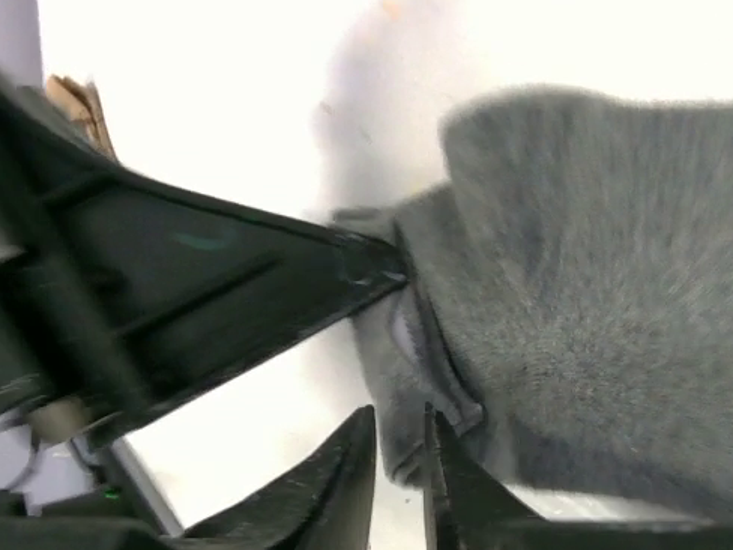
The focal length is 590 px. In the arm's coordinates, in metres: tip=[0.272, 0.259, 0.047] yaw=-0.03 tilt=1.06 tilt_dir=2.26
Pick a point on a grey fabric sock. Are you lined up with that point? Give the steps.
Grey fabric sock: pixel (652, 284)
Going straight down, the gripper lands at: (482, 404)
Error right in the picture: about 0.048 m
Error up in the picture: about 0.035 m
Picture right, in the arm's axes = (cos(yaw), sin(yaw)) = (cos(-0.03), sin(-0.03)) = (1.000, -0.030)
Picture up, in the arm's axes = (-sin(yaw), cos(yaw)) = (0.030, 1.000)
Move = error right * picture right + error up * picture up = 0.048 * (1.000, -0.030) + 0.035 * (0.030, 1.000) = (0.049, 0.034) m
Target = tip + move = (0.272, 0.259) + (0.049, 0.034) = (0.321, 0.293) m
Length of the move = sqrt(0.049^2 + 0.034^2) = 0.060 m
Lined up (within 0.02 m)? 0.060 >= 0.02, so no
